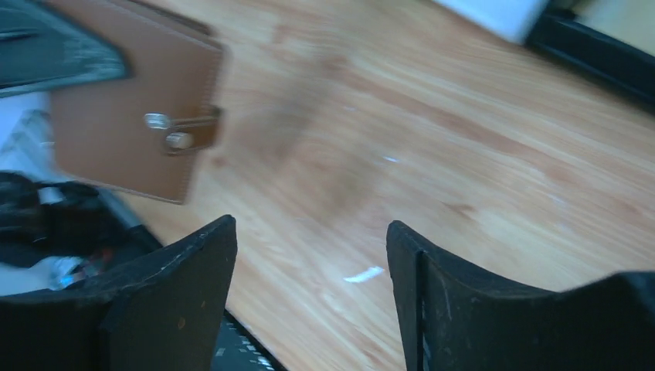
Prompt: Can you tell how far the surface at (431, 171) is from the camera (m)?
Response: I'd estimate 0.29 m.

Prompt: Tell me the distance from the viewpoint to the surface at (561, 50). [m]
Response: About 0.24 m from the camera.

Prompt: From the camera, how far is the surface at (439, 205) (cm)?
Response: It's roughly 28 cm from the lens.

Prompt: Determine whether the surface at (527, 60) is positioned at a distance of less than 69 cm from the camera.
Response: Yes

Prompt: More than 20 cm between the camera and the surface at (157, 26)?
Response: No

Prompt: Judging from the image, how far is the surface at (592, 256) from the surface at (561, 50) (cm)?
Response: Around 15 cm.

